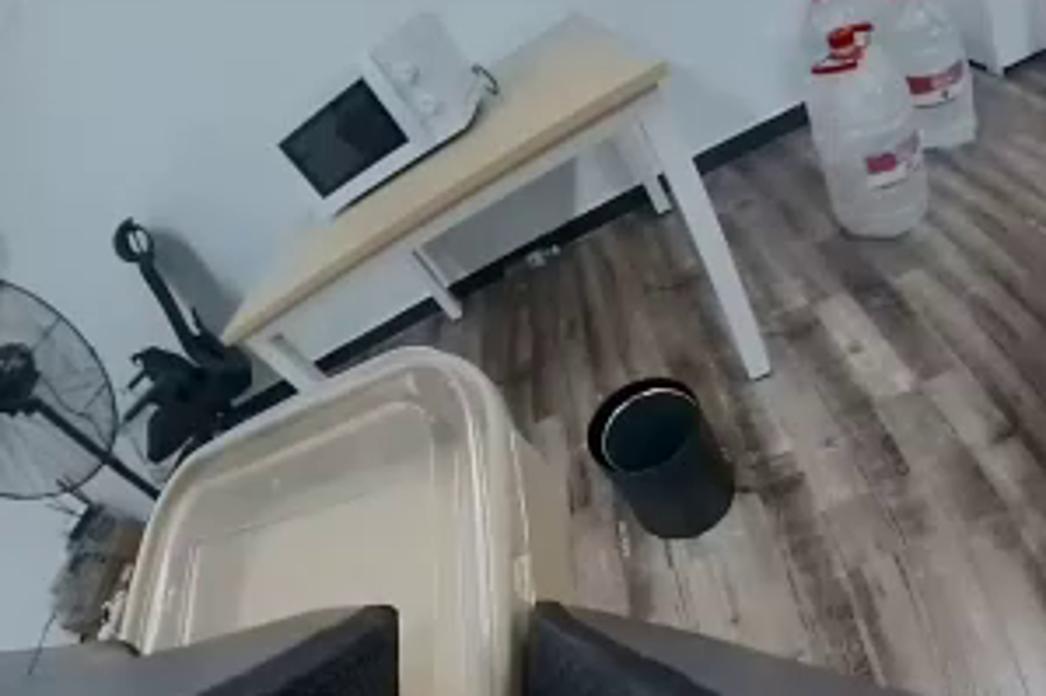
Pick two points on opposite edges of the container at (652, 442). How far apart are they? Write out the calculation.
Physical span ≈ 34.6 cm
Opposite edges: (617, 389), (712, 524)
Apparent span = √((712 − 617)² + (524 − 389)²) = 165 px
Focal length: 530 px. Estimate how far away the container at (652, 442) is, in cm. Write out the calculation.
Distance from the camera = focal length × physical span / apparent span = 530 × 34.6 / 165 = 111.1 cm
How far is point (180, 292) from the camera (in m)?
2.552
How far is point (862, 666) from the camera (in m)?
0.699
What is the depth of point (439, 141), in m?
1.141
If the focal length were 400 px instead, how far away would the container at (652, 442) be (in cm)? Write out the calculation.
Distance from the camera = focal length × physical span / apparent span = 400 × 34.6 / 165 = 83.9 cm
